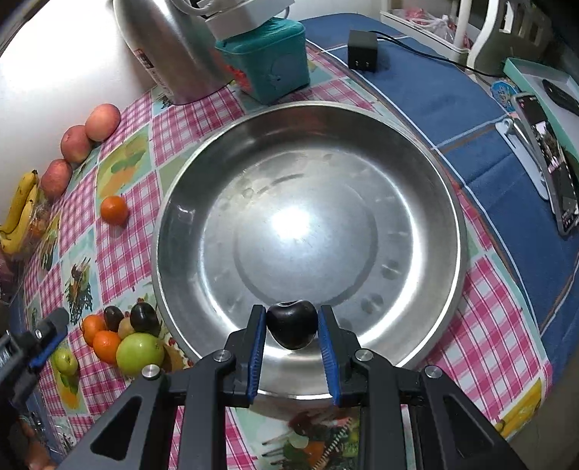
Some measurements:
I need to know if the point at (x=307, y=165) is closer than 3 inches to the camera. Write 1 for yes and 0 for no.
0
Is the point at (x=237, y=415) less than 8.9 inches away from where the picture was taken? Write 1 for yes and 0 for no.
1
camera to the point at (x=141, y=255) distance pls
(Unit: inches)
8.1 inches
